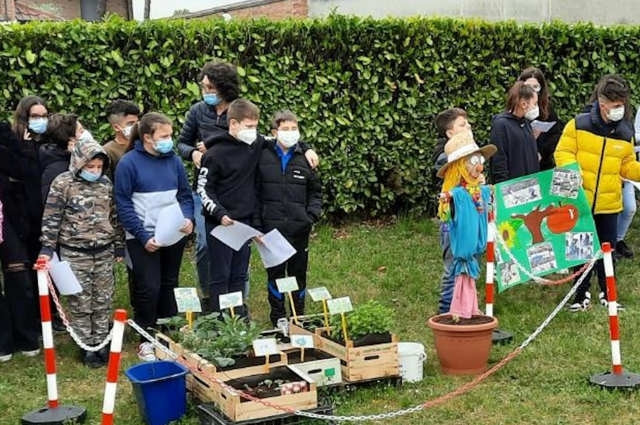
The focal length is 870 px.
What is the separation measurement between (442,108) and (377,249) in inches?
96.7

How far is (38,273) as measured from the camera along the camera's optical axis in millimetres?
5892

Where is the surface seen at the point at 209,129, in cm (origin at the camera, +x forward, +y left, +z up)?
(785, 97, 73)

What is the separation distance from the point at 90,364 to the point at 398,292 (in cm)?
338

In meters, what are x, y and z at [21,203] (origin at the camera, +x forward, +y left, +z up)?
(7.56, 2.48, 0.06)

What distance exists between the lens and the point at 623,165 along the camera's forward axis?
8.07 meters

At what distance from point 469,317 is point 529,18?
388 inches

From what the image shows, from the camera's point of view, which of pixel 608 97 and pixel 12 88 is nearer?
pixel 608 97

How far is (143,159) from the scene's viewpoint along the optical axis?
7295 mm

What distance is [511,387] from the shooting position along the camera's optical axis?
620 centimetres

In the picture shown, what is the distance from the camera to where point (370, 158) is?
1194 cm

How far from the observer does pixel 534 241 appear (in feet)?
26.7

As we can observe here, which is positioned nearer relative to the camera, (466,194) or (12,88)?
(466,194)

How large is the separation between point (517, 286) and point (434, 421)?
3833 mm

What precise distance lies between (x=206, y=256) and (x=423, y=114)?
4745mm

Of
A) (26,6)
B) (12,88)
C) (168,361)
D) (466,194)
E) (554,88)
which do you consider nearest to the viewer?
(168,361)

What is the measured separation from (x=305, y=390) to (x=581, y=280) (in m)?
3.05

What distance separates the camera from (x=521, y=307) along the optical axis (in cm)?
832

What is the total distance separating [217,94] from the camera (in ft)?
25.7

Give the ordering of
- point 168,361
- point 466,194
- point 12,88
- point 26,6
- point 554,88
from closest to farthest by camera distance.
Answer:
point 168,361 → point 466,194 → point 12,88 → point 554,88 → point 26,6

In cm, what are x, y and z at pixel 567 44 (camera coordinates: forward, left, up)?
(1288, -370, 251)

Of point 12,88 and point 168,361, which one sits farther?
point 12,88

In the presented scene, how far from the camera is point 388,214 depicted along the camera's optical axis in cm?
1239
